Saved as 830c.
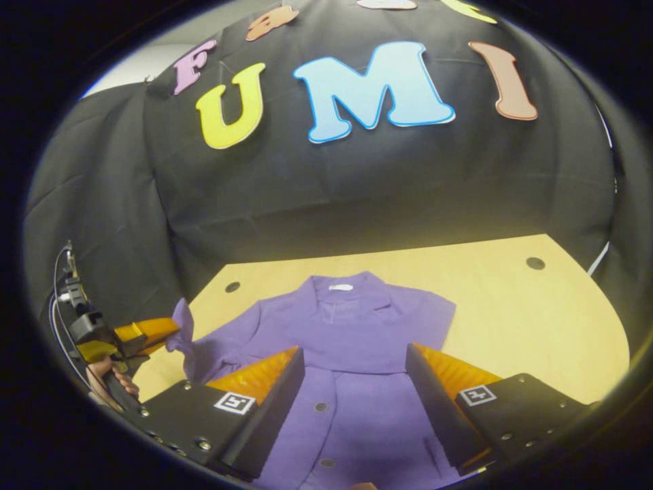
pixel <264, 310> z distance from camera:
18.7 inches
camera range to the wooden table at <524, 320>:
9.1 inches
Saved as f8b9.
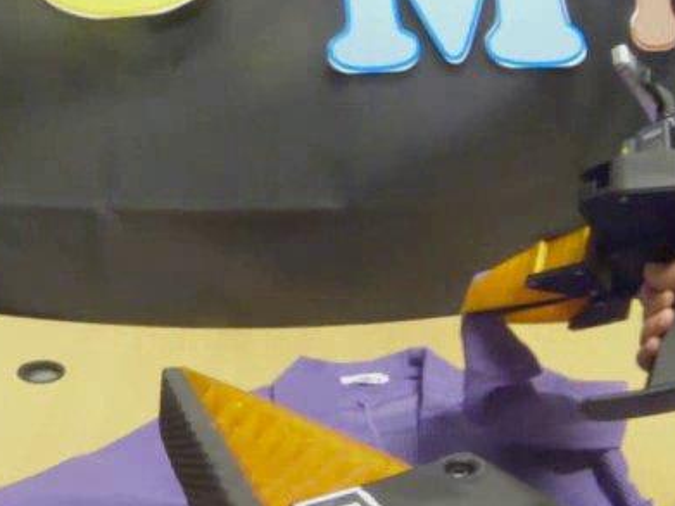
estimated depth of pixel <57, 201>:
28.0 inches
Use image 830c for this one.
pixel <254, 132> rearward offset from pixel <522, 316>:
11.4 inches
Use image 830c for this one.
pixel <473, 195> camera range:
17.2 inches
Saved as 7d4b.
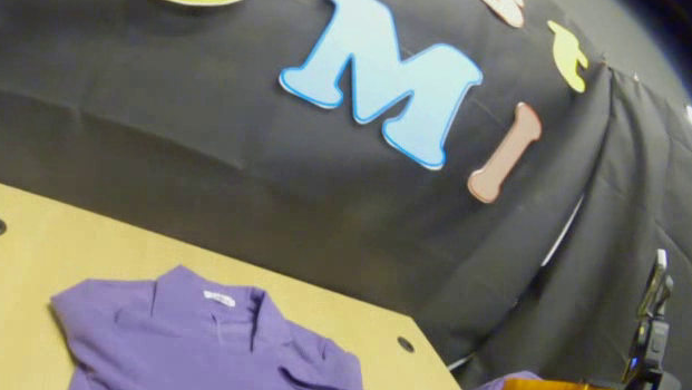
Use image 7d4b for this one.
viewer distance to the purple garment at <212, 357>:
13.6 inches
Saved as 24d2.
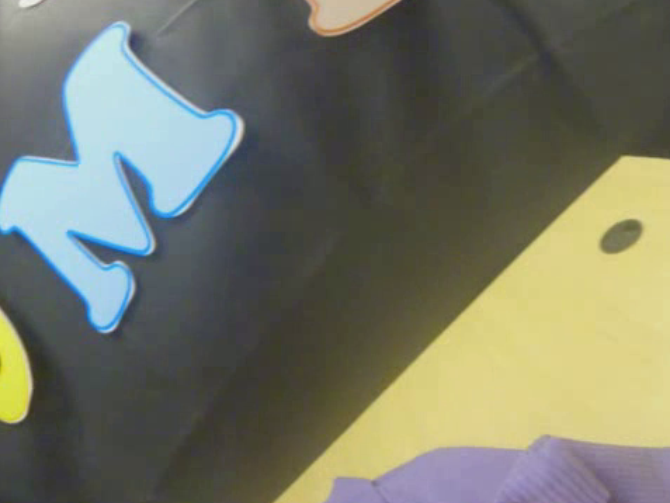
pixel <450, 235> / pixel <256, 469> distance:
18.4 inches
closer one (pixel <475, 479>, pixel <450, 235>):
Pixel <475, 479>
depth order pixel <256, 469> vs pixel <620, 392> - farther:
Pixel <256, 469>
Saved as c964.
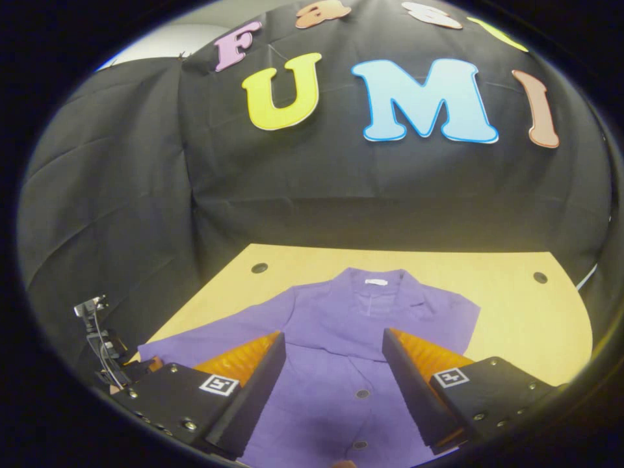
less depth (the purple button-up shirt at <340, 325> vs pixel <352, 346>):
Pixel <352, 346>
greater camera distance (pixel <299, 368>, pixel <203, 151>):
Pixel <203, 151>
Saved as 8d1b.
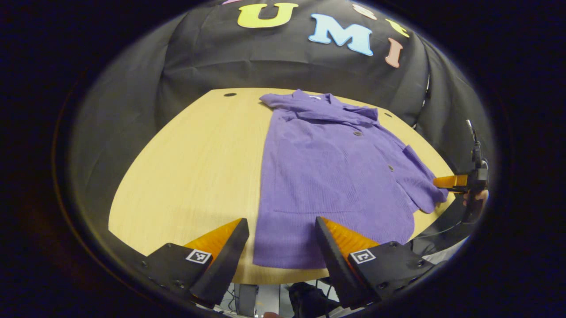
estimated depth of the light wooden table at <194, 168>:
8.3 inches
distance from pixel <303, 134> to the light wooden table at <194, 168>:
9.2 inches
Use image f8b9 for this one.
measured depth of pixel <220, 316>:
31.6 inches
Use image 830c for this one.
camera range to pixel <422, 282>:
16.5 inches
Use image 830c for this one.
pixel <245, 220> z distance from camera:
27.3 inches
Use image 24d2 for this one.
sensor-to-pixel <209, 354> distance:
21.9 inches
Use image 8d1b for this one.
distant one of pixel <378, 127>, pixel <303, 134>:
Pixel <378, 127>
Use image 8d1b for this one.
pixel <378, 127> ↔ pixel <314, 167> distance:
13.7 inches
